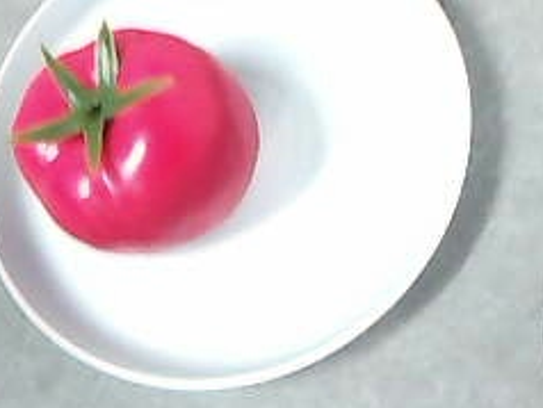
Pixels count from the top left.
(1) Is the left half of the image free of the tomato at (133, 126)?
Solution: no
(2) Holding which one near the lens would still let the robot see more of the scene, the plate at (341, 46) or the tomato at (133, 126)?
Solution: the tomato
